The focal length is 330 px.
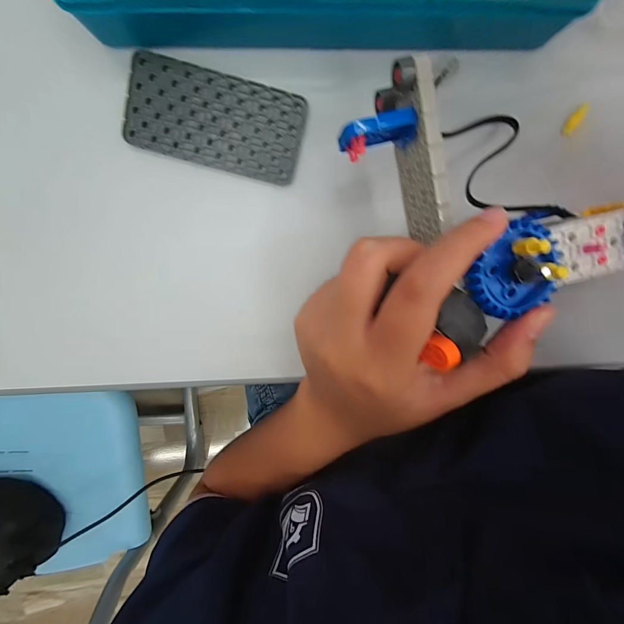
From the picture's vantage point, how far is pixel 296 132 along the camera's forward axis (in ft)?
0.643

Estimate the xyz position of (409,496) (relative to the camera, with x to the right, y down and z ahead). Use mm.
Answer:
(59, 112, 201)

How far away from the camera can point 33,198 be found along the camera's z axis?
27.8 centimetres

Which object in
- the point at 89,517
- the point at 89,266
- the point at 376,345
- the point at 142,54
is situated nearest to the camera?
the point at 376,345

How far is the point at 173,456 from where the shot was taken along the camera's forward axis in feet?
3.085

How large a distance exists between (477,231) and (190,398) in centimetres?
87.5

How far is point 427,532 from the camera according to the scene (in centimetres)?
18.0

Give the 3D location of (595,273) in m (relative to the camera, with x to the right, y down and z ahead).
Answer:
(0.125, -0.017, 0.146)

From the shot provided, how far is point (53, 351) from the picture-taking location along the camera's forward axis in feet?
0.935

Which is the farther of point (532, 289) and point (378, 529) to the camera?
point (378, 529)

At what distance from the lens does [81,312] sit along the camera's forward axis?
313 mm

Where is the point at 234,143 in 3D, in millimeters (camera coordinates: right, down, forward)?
(-46, -99, 195)

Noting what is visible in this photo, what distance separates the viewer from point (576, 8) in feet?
0.537

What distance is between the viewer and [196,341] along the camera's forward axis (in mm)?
439

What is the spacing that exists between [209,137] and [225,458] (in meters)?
0.268

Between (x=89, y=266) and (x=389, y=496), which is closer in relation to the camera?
(x=389, y=496)

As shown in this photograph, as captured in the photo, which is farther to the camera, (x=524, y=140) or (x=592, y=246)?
(x=524, y=140)

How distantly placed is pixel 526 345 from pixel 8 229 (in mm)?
356

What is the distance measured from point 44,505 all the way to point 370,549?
62.3 centimetres

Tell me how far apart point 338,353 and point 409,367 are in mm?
30

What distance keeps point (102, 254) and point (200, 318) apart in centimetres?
14.1

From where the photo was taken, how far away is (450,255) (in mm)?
119

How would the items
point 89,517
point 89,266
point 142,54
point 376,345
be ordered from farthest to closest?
point 89,517
point 89,266
point 142,54
point 376,345
